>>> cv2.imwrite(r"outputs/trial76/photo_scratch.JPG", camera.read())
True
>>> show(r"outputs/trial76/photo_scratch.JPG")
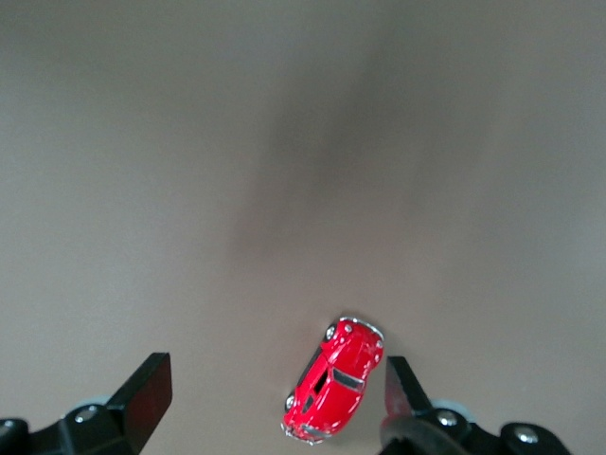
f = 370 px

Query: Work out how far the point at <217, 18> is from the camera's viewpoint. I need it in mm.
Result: 219 mm.
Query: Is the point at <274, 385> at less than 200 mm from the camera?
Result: No.
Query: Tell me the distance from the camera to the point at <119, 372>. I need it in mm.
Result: 242 mm.
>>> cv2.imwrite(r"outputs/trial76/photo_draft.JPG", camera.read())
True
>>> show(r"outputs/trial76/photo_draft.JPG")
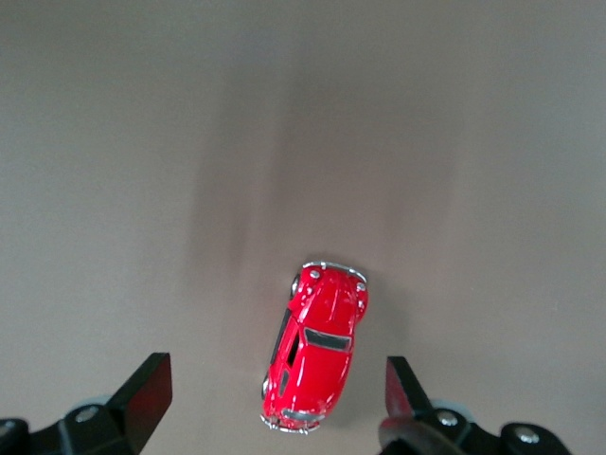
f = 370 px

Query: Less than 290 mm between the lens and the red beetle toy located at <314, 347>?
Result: Yes.
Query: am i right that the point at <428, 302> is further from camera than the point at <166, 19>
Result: Yes.
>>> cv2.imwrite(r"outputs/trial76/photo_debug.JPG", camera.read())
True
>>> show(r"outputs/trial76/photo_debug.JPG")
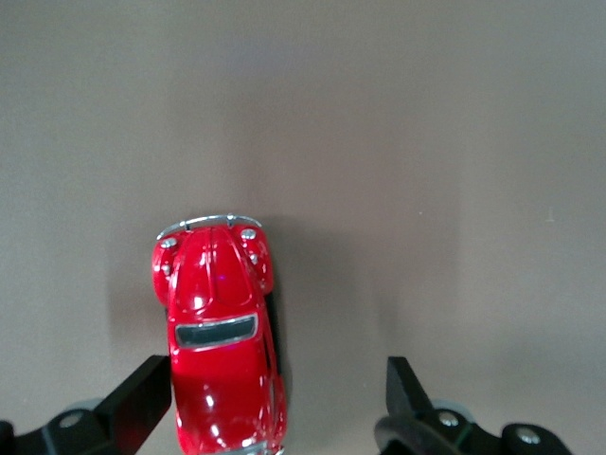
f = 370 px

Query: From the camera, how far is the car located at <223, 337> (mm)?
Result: 132 mm.
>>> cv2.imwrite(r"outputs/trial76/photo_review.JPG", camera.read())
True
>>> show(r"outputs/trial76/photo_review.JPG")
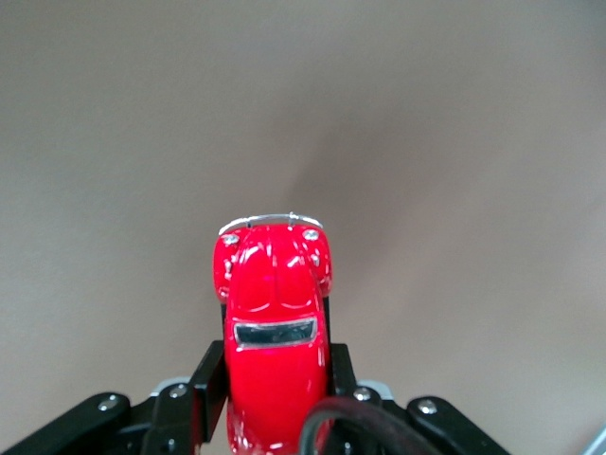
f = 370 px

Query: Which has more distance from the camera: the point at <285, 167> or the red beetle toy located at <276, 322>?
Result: The point at <285, 167>.
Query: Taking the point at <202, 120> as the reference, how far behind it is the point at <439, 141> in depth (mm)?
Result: 39 mm.
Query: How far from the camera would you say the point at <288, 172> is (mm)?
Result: 243 mm.
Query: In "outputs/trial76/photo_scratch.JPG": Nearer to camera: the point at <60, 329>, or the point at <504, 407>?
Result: The point at <60, 329>.
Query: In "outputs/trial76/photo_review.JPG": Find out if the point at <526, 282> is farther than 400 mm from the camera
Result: No.
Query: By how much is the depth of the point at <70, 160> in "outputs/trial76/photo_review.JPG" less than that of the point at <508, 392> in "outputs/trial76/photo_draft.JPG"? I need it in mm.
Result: 39 mm.
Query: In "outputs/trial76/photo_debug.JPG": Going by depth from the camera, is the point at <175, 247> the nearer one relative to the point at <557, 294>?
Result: Yes.
